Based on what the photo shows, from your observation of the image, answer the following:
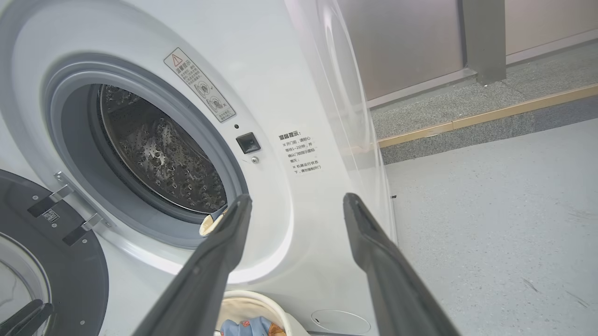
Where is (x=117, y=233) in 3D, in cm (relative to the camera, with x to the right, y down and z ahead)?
(-37.5, 13.8, 47.4)

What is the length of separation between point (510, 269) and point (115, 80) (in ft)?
2.490

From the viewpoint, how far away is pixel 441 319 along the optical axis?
0.181ft

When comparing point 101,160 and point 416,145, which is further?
point 416,145

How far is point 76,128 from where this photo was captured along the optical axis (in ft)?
1.179

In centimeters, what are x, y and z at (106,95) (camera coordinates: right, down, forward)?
(-33.7, -12.7, 39.8)

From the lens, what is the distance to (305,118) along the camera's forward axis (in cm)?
21.1

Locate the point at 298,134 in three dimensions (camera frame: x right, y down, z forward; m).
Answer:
(0.001, -0.031, 0.221)

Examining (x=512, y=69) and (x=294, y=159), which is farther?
(x=512, y=69)

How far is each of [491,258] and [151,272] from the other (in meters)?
0.757

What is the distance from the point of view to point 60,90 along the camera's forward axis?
0.289 m

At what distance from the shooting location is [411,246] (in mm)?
594

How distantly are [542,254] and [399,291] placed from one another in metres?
0.657

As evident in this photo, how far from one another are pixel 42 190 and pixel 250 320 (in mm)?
432

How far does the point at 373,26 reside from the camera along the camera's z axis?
0.928m

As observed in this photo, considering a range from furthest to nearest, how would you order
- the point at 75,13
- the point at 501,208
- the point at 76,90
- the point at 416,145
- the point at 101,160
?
the point at 416,145 > the point at 501,208 > the point at 101,160 > the point at 76,90 > the point at 75,13

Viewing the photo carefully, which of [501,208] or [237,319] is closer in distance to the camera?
[237,319]

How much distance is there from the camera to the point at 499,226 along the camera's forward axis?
1.815 ft

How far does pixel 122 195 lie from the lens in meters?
0.435

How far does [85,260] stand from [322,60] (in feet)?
1.776

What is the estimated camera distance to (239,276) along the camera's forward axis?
0.432 m

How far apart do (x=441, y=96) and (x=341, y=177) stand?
92.9 centimetres

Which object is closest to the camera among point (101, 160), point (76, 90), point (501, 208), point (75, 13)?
point (75, 13)
